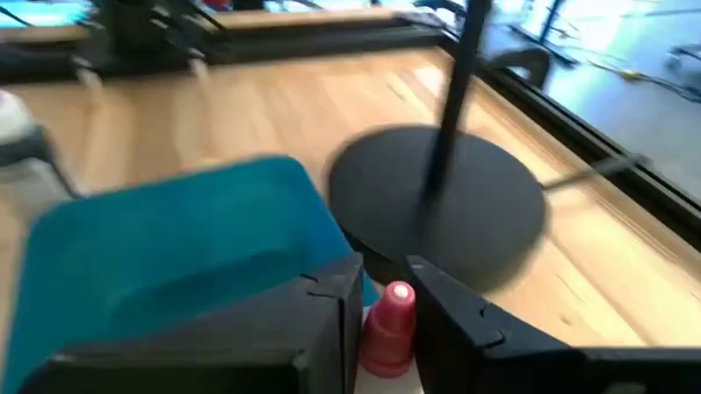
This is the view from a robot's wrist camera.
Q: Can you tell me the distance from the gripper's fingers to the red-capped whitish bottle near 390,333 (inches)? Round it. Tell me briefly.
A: Measured from the fingertips, the red-capped whitish bottle near 390,333 is 1in away.
